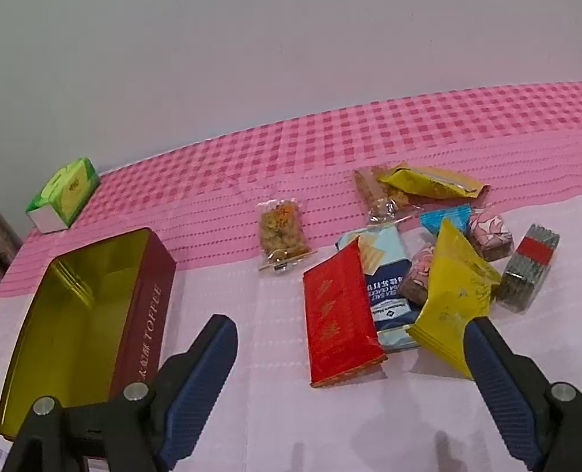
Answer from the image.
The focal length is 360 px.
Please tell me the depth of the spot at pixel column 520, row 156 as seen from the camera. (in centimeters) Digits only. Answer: 34.1
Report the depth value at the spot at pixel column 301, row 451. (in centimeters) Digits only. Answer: 20.5
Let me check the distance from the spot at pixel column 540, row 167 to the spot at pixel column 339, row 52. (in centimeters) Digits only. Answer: 32.9
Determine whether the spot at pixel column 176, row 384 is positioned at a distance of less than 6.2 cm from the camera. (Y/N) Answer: N
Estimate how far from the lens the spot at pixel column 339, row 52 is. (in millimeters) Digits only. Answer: 476
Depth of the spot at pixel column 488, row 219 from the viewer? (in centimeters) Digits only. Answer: 26.2
